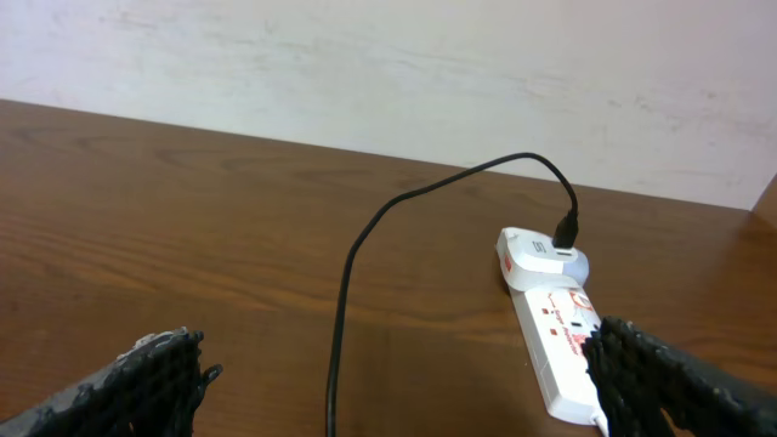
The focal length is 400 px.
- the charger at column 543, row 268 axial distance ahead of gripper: 0.21 m
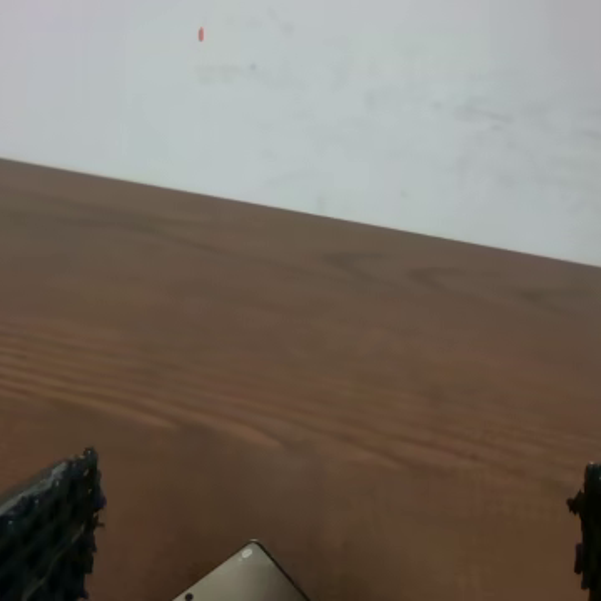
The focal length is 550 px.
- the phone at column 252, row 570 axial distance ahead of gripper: 0.09 m
